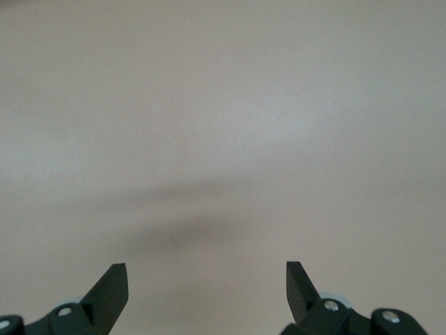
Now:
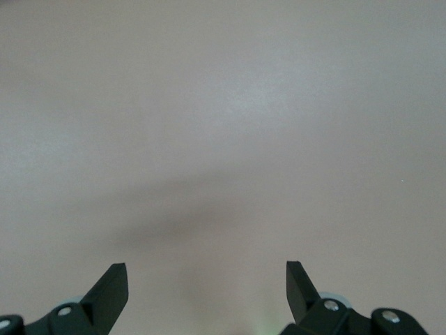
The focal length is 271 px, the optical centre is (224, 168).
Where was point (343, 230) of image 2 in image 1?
[396, 302]
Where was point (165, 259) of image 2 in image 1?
[168, 321]
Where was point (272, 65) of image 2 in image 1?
[318, 90]
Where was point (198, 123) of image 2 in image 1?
[222, 156]
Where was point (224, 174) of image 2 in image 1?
[248, 221]
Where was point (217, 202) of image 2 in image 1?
[237, 255]
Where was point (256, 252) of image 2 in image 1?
[282, 321]
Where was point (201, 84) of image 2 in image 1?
[228, 109]
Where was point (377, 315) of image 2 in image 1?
on the gripper
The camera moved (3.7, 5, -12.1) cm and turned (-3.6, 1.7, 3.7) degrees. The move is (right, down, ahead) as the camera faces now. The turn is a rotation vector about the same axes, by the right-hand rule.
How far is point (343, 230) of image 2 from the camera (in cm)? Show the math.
Same point in image 1: (396, 302)
Lens distortion: small
Without the rotation = (396, 302) rotated by (3.6, -1.7, -3.7) degrees = (388, 269)
Parallax in x = 388 − 343 = 45 px
Pixels from centre = 388 − 224 = 164 px
Depth = (focal length × move right − pixels from centre × move ahead) / parallax = (271 × 3.7 − 164 × (-12.1)) / 45 = (1002.7 − (-1984.4)) / 45 = 2987.1 / 45 = 66.4 cm
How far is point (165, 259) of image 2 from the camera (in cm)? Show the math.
Same point in image 1: (168, 321)
Lens distortion: small
Without the rotation = (168, 321) rotated by (3.6, -1.7, -3.7) degrees = (171, 304)
Parallax in y = 304 − 259 = 45 px
Pixels from centre = 304 − 168 = 136 px
Depth = (focal length × move down − pixels from centre × move ahead) / parallax = (271 × 5 − 136 × (-12.1)) / 45 = (1355 − (-1645.6)) / 45 = 3000.6 / 45 = 66.7 cm
